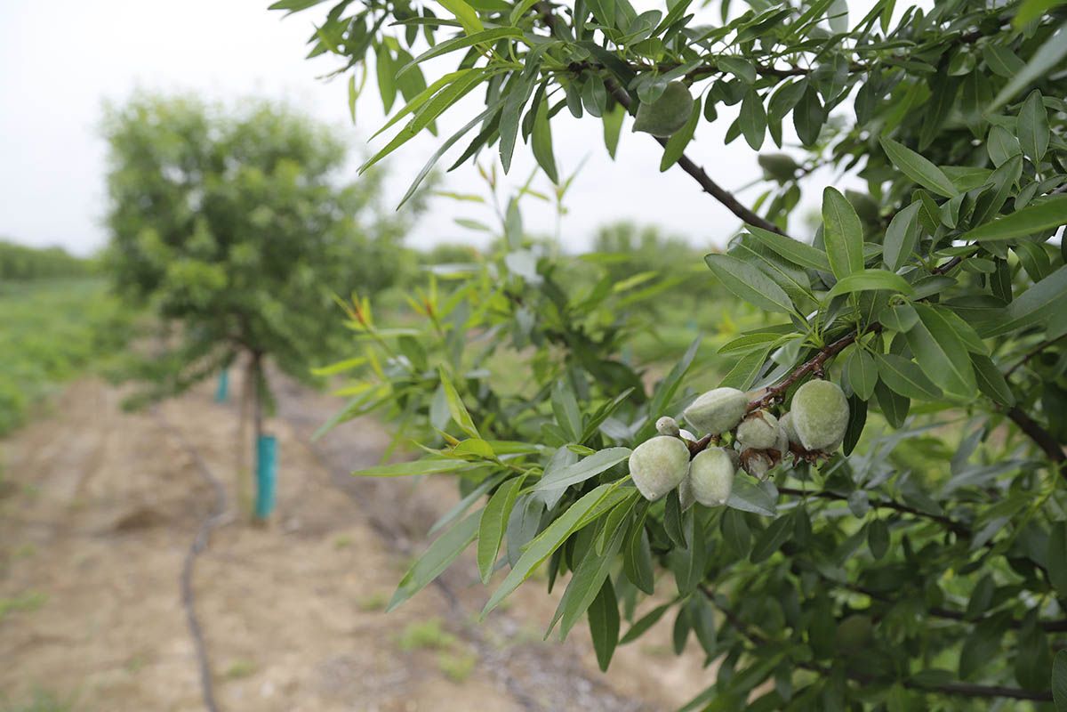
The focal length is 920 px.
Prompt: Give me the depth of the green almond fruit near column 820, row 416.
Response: It's 44.6 cm away.

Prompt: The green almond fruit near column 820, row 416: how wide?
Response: 2.8 cm wide.

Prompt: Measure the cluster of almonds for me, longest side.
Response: That's around 11.1 cm.

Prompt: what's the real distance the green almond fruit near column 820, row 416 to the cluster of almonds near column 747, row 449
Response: Around 3.8 cm, point to point.

